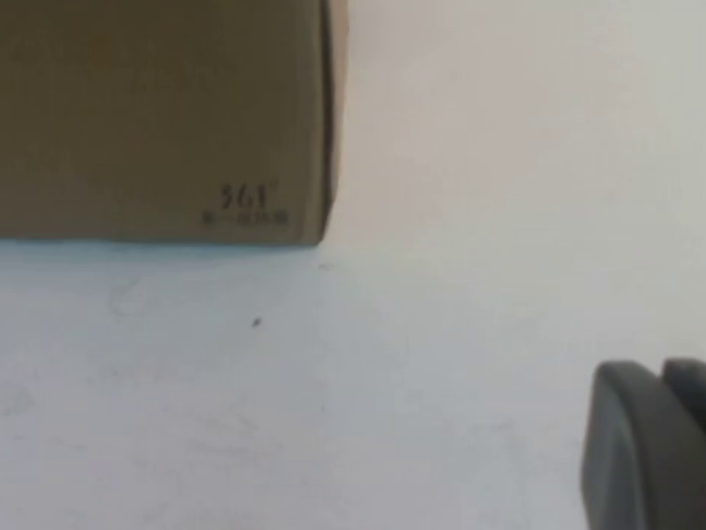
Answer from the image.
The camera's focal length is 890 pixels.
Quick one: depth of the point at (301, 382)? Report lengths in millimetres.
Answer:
324 millimetres
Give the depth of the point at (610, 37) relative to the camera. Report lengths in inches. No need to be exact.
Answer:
23 inches
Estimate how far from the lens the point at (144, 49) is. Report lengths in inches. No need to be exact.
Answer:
12 inches
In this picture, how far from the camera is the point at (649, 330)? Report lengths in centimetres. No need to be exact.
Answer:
36 centimetres
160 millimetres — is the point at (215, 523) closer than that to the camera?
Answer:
nope
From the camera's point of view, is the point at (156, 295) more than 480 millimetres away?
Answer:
nope
